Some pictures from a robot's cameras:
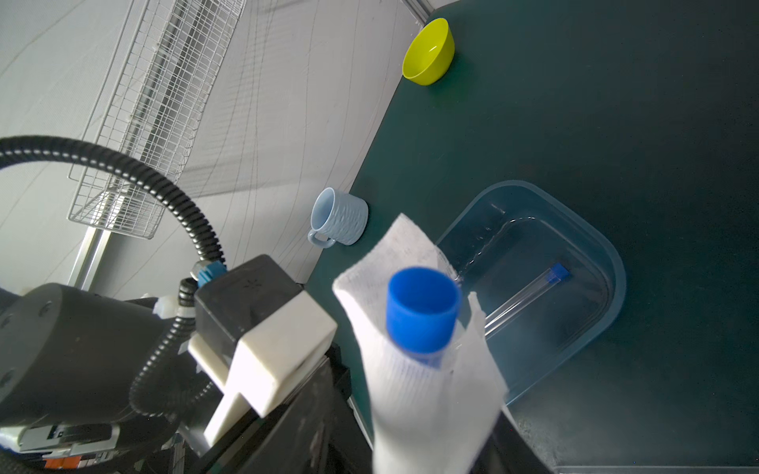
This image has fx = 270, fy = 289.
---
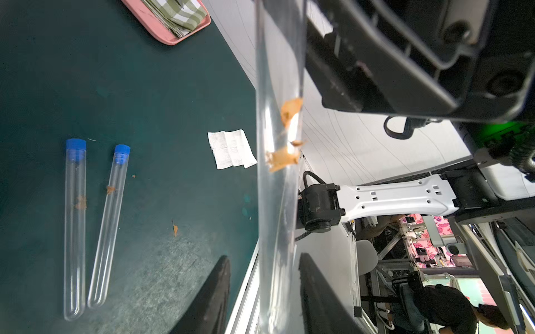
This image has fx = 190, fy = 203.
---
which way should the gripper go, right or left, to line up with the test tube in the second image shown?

left

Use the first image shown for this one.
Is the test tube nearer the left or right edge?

right

